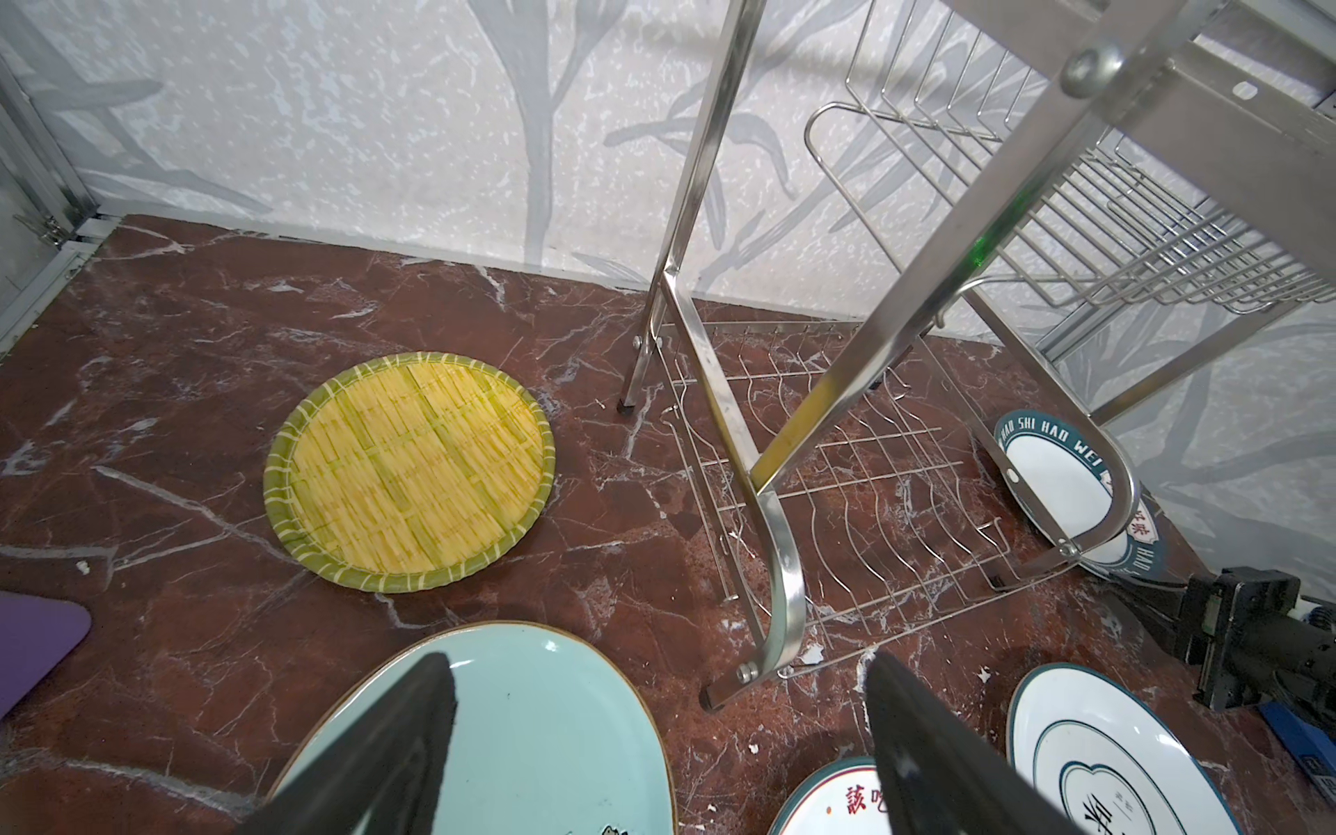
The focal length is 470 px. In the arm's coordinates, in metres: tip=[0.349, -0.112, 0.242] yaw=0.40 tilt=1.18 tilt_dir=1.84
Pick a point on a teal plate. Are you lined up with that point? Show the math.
Teal plate: at (554, 763)
Going straight down, the gripper lands at: (542, 783)
Error right in the picture ≈ 0.004 m
Error up in the picture ≈ 0.008 m
Picture right, in the arm's axes = (cos(yaw), sin(yaw)) = (cos(0.40), sin(0.40)) = (0.921, 0.389)
Picture up, in the arm's axes = (-sin(yaw), cos(yaw)) = (-0.389, 0.921)
Move = error right × picture right + error up × picture up = 0.004 × (0.921, 0.389) + 0.008 × (-0.389, 0.921) = (0.001, 0.009) m
New position = tip + move = (0.349, -0.112) + (0.001, 0.009) = (0.350, -0.103) m
Length of the move = √(0.001² + 0.009²) = 0.009 m
Lined up (within 0.02 m)? 0.009 < 0.02, so yes
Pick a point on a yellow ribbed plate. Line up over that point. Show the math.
Yellow ribbed plate: at (410, 465)
Going straight down, the gripper lands at: (542, 783)
Error right in the picture ≈ -0.120 m
Error up in the picture ≈ 0.171 m
Picture right, in the arm's axes = (cos(yaw), sin(yaw)) = (cos(0.40), sin(0.40)) = (0.921, 0.389)
Picture up, in the arm's axes = (-sin(yaw), cos(yaw)) = (-0.389, 0.921)
Move = error right × picture right + error up × picture up = -0.120 × (0.921, 0.389) + 0.171 × (-0.389, 0.921) = (-0.177, 0.111) m
New position = tip + move = (0.349, -0.112) + (-0.177, 0.111) = (0.172, -0.001) m
Length of the move = √((-0.177)² + 0.111²) = 0.209 m
Lined up to begin with (within 0.02 m)? 0.209 ≥ 0.02, so no
